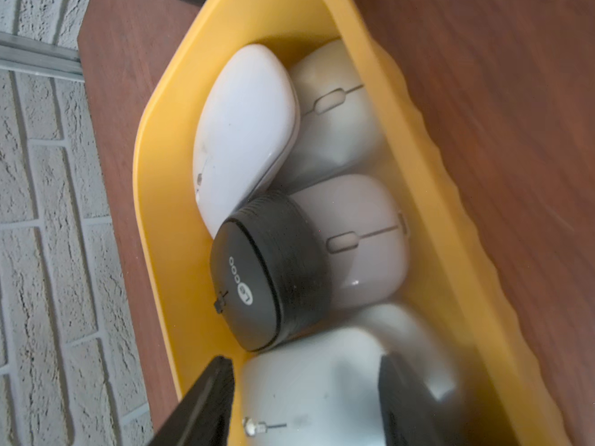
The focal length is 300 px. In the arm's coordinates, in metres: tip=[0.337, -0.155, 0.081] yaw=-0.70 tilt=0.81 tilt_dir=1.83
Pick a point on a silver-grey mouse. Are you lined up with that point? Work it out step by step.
Silver-grey mouse: pixel (313, 391)
Spot straight below the gripper: (375, 316)
Gap right in the picture: about -0.012 m
Gap up in the picture: about -0.022 m
Picture right, in the arm's axes = (cos(yaw), sin(yaw)) = (cos(-0.70), sin(-0.70)) = (0.765, -0.644)
Picture up, in the arm's axes = (-sin(yaw), cos(yaw)) = (0.644, 0.765)
Move = gap right * picture right + gap up * picture up = -0.012 * (0.765, -0.644) + (-0.022) * (0.644, 0.765) = (-0.023, -0.009) m
Goal = tip + move = (0.337, -0.155) + (-0.023, -0.009) = (0.314, -0.164) m
Length of the move = sqrt((-0.023)^2 + (-0.009)^2) = 0.025 m
Lined up (within 0.02 m)? 0.025 >= 0.02, so no
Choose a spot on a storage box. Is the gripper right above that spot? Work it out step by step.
Storage box: pixel (163, 111)
Spot straight below the gripper: (375, 316)
Gap right in the picture: about -0.105 m
Gap up in the picture: about 0.088 m
Picture right, in the arm's axes = (cos(yaw), sin(yaw)) = (cos(-0.70), sin(-0.70)) = (0.765, -0.644)
Picture up, in the arm's axes = (-sin(yaw), cos(yaw)) = (0.644, 0.765)
Move = gap right * picture right + gap up * picture up = -0.105 * (0.765, -0.644) + 0.088 * (0.644, 0.765) = (-0.024, 0.135) m
Goal = tip + move = (0.337, -0.155) + (-0.024, 0.135) = (0.313, -0.020) m
Length of the move = sqrt((-0.024)^2 + 0.135^2) = 0.137 m
Lined up (within 0.02 m)? 0.137 >= 0.02, so no
